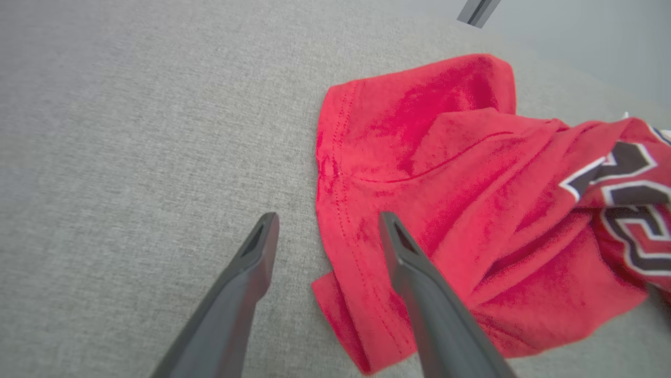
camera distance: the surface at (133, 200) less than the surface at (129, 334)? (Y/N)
N
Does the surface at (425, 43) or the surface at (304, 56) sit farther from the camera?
the surface at (425, 43)
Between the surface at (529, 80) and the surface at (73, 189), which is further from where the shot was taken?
the surface at (529, 80)
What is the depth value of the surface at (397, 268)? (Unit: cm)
approximately 8.2 centimeters
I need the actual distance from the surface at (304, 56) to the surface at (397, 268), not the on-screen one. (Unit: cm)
approximately 17.8 centimeters
